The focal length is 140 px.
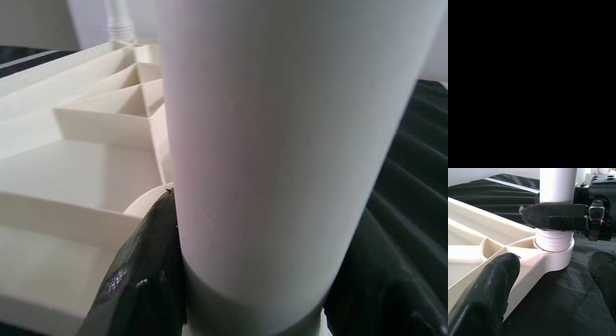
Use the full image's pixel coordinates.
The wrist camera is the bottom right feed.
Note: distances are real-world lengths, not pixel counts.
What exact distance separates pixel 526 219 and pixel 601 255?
0.099 m

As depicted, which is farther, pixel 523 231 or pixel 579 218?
pixel 523 231

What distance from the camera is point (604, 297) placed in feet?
0.251

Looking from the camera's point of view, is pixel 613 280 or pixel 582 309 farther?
pixel 582 309

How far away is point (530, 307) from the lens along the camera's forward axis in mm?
160

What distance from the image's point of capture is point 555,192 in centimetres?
13.6

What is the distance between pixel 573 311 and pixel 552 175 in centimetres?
14.5

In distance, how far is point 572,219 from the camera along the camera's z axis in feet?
0.423

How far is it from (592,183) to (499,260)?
0.361 ft

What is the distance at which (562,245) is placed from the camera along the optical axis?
0.585 ft

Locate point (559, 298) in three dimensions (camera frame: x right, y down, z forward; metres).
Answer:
(0.034, 0.057, 0.166)

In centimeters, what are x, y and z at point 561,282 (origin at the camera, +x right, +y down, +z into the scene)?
(3.9, 4.1, 18.3)

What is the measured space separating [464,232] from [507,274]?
0.197m

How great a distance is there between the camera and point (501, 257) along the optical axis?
88 millimetres

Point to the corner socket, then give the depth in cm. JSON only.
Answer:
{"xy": [554, 253], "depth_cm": 18.3}

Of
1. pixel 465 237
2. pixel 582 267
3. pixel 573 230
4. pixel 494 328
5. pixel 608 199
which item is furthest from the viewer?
pixel 465 237

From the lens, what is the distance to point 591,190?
0.124 meters

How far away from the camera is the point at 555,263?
0.191 metres
